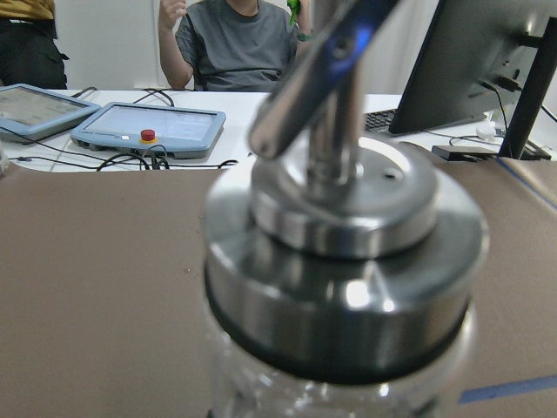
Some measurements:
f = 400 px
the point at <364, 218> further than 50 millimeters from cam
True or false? True.
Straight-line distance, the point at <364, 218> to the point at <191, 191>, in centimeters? Approximately 45.2 centimeters.
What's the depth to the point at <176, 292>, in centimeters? Approximately 39.6 centimeters.
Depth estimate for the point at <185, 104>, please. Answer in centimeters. Approximately 111.6 centimeters.
